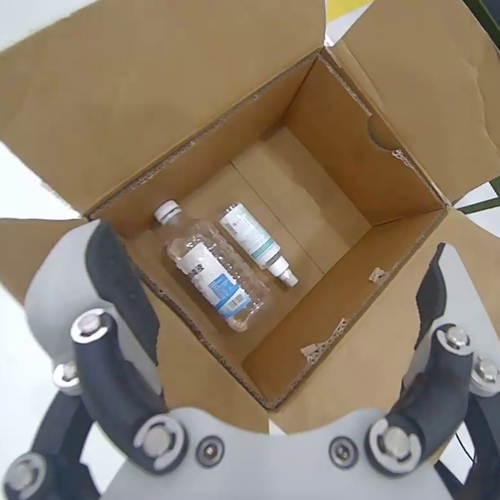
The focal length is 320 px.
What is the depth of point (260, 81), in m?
0.310
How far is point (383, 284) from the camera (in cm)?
32.4
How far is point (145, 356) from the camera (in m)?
0.085
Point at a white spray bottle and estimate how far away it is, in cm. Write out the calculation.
Location: (255, 243)
Endpoints: (226, 209), (295, 285)
Span in pixels = √((295 − 226)² + (285 − 209)²) = 103 px
True span ≈ 13.9 cm
Depth = focal length × true span / span in pixels = 320 × 13.9 / 103 = 43.2 cm
